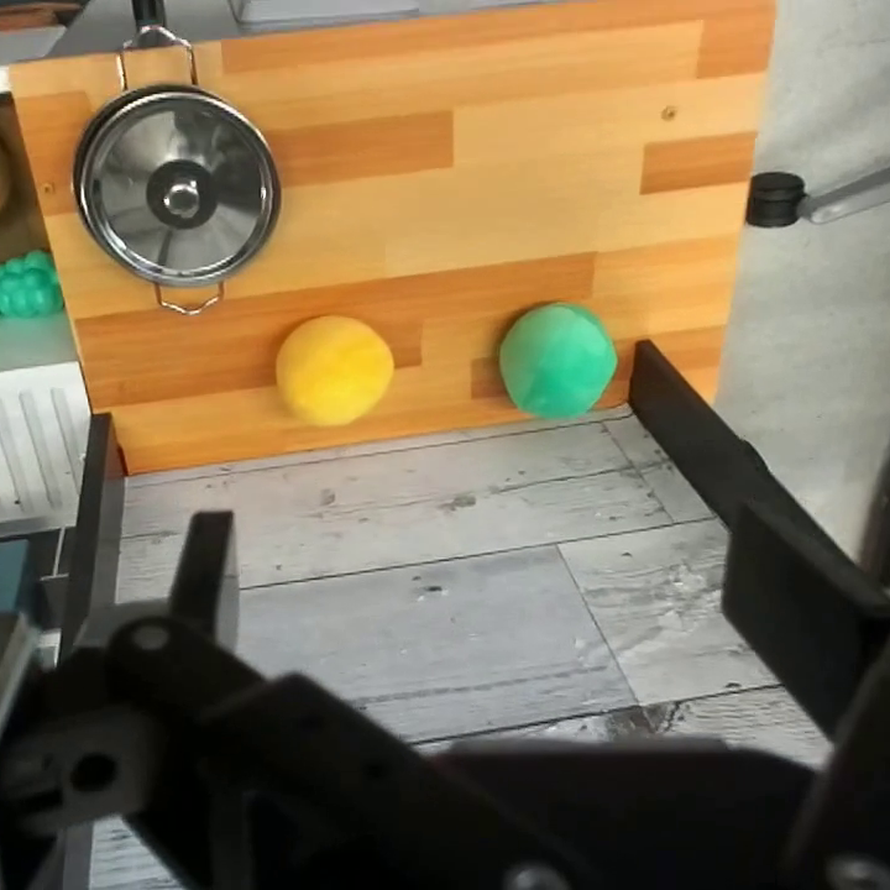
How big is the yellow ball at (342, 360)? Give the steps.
Physical span ≈ 6.7 cm
Edge pixels: (291, 411), (373, 330)
Span in the image = √((373 - 291)² + (411 - 330)²) = 115 px
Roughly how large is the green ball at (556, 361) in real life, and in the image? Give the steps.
Physical span ≈ 6.3 cm
Edge pixels: (503, 380), (612, 343)
Span in the image = √((612 - 503)² + (380 - 343)²) = 115 px
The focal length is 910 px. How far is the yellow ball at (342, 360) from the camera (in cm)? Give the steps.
Depth = focal length × physical span / span in the image = 910 × 6.7 / 115 = 53.0 cm
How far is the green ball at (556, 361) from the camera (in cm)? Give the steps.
Depth = focal length × physical span / span in the image = 910 × 6.3 / 115 = 49.9 cm
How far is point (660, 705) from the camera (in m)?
0.361
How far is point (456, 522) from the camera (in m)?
0.481
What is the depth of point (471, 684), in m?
0.383
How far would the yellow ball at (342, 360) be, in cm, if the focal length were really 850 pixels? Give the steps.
Depth = focal length × physical span / span in the image = 850 × 6.7 / 115 = 49.5 cm
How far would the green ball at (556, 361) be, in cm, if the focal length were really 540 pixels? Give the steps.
Depth = focal length × physical span / span in the image = 540 × 6.3 / 115 = 29.6 cm
